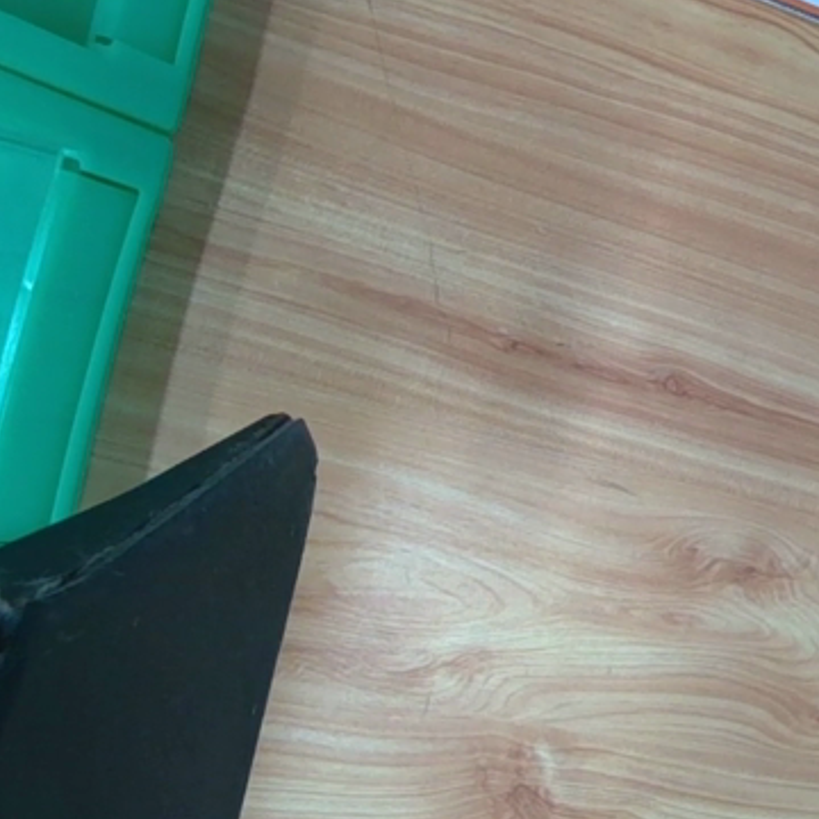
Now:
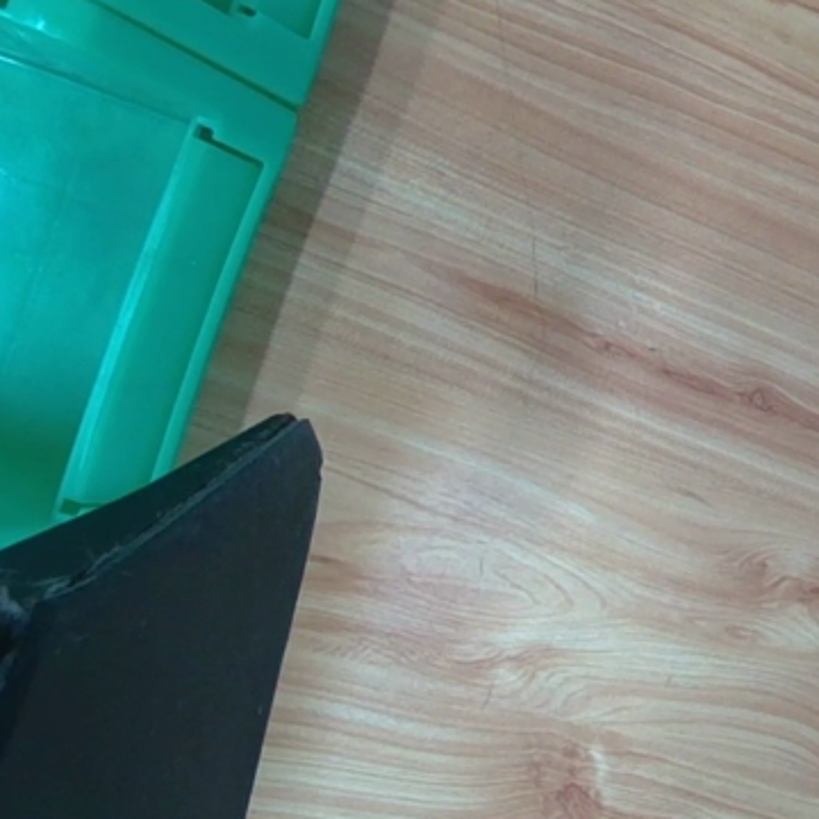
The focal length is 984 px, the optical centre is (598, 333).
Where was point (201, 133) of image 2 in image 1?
[68, 164]
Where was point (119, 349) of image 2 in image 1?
[4, 386]
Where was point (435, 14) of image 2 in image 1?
[311, 31]
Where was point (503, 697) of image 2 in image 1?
[442, 703]
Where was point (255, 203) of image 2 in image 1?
[135, 230]
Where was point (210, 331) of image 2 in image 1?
[100, 361]
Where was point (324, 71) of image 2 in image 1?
[203, 96]
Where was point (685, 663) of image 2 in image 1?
[624, 653]
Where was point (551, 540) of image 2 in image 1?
[476, 542]
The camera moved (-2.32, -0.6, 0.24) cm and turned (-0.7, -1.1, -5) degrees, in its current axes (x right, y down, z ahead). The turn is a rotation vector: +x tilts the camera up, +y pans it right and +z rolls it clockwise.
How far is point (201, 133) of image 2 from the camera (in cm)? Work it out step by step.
Same point in image 1: (68, 164)
Lens distortion: small
Without the rotation = (68, 164) rotated by (0.7, 1.1, 5) degrees = (108, 109)
Disparity in x = 108 − 201 = -93 px
Pixels from centre = 108 − 598 = -490 px
Depth = (focal length × move right − pixels from centre × move ahead) ÷ disparity = (984 × (-2.32) − (-490) × 0.24) ÷ (-93) = (-2282.88 − (-117.6)) ÷ (-93) = -2165.28 ÷ (-93) = 23.3 cm
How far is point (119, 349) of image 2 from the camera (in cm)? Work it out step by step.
Same point in image 1: (4, 386)
Lens distortion: small
Without the rotation = (4, 386) rotated by (0.7, 1.1, 5) degrees = (28, 323)
Disparity in x = 28 − 119 = -91 px
Pixels from centre = 28 − 598 = -570 px
Depth = (focal length × move right − pixels from centre × move ahead) ÷ disparity = (984 × (-2.32) − (-570) × 0.24) ÷ (-91) = (-2282.88 − (-136.8)) ÷ (-91) = -2146.08 ÷ (-91) = 23.6 cm
